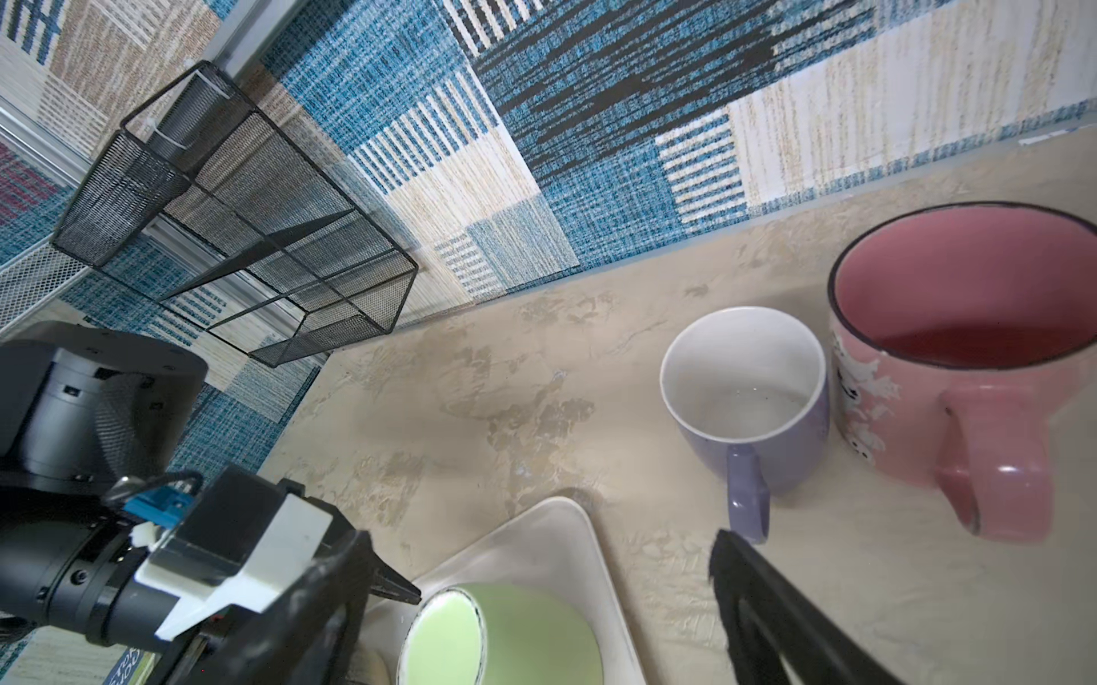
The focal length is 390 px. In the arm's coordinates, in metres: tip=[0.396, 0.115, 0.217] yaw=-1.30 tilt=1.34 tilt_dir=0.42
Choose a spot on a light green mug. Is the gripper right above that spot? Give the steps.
Light green mug: at (489, 633)
Going straight down, the gripper lands at: (723, 682)
Error right in the image ≈ -0.084 m
Error up in the image ≈ 0.012 m
Image right, in the arm's axes = (cos(yaw), sin(yaw)) = (cos(-1.30), sin(-1.30)) = (0.267, -0.964)
Image up, in the arm's axes = (-sin(yaw), cos(yaw)) = (0.964, 0.267)
Move = error right × image right + error up × image up = -0.084 × (0.267, -0.964) + 0.012 × (0.964, 0.267) = (-0.011, 0.084) m
Target = tip + move = (0.396, 0.115) + (-0.011, 0.084) = (0.385, 0.199) m
Length of the move = √((-0.011)² + 0.084²) = 0.085 m
Lined up (within 0.02 m)? 0.085 ≥ 0.02, so no
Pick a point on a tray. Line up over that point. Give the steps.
Tray: at (543, 550)
Going straight down, the gripper lands at: (723, 682)
Error right in the image ≈ -0.111 m
Error up in the image ≈ 0.084 m
Image right, in the arm's axes = (cos(yaw), sin(yaw)) = (cos(-1.30), sin(-1.30)) = (0.267, -0.964)
Image up, in the arm's axes = (-sin(yaw), cos(yaw)) = (0.964, 0.267)
Move = error right × image right + error up × image up = -0.111 × (0.267, -0.964) + 0.084 × (0.964, 0.267) = (0.051, 0.129) m
Target = tip + move = (0.396, 0.115) + (0.051, 0.129) = (0.447, 0.244) m
Length of the move = √(0.051² + 0.129²) = 0.139 m
Lined up before moving (within 0.02 m)? 0.139 ≥ 0.02, so no
